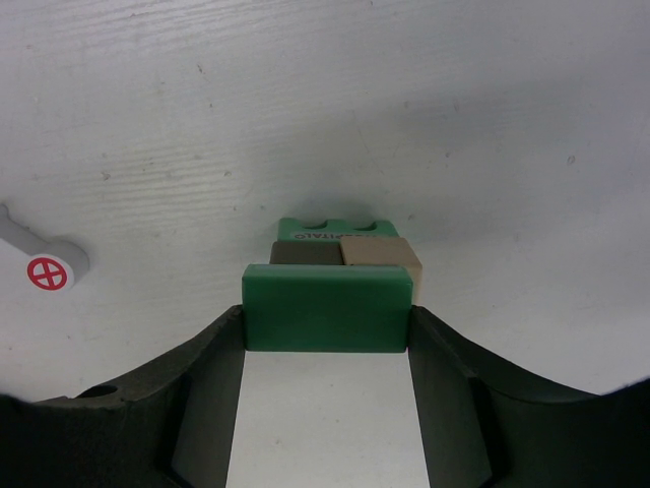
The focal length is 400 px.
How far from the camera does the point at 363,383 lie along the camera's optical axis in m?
0.254

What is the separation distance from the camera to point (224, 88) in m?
0.175

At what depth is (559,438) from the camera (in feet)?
0.161

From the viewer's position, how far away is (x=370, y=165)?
0.641 ft

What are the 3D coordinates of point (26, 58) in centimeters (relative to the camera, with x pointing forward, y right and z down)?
(16.4, -12.7, -7.9)

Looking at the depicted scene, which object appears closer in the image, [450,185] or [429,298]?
[450,185]

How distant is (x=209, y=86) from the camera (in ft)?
0.572

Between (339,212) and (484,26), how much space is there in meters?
0.106

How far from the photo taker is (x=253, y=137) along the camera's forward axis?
18.5 centimetres

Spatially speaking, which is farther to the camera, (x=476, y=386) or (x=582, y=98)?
(x=582, y=98)

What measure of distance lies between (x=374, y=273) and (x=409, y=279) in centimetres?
1.2

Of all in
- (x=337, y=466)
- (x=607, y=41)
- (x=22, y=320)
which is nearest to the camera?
(x=607, y=41)

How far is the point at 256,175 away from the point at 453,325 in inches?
5.72

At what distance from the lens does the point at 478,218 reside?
0.213m

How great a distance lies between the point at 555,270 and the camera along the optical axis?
23.2 cm

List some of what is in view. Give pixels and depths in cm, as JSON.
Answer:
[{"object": "table", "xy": [457, 102], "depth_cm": 18.6}, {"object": "flat green block", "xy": [327, 306], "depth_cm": 13.6}, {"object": "tan block", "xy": [378, 255], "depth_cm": 15.9}, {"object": "dark brown block", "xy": [306, 253], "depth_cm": 16.1}]

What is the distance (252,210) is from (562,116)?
15.9 cm

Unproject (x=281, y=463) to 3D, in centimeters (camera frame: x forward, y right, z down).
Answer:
(27.9, -3.6, 14.9)
